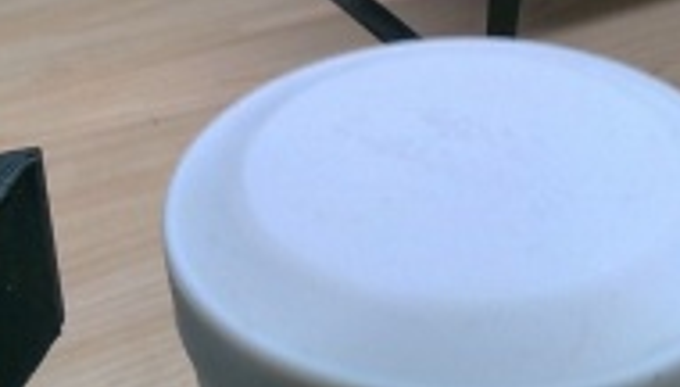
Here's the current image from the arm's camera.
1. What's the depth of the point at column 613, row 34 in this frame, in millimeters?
330 mm
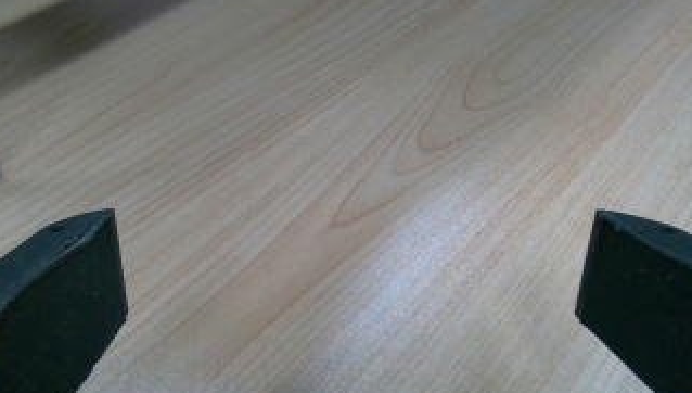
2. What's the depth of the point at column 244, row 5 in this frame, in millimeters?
362 mm
